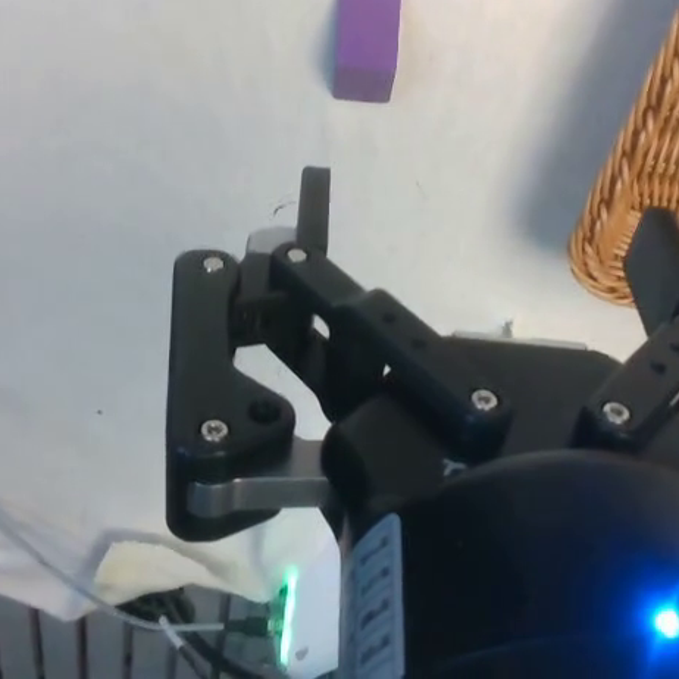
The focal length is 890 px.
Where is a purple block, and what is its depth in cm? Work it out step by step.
Position in the image: (368, 6)
Edges: (336, 40), (397, 44)
Apparent span = √((397 − 336)² + (44 − 40)²) = 61 px
Physical span ≈ 2.8 cm
Distance from the camera = focal length × physical span ÷ apparent span = 890 × 2.8 ÷ 61 = 40.9 cm
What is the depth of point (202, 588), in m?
0.725
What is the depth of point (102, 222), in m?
0.519
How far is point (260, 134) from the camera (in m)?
0.479
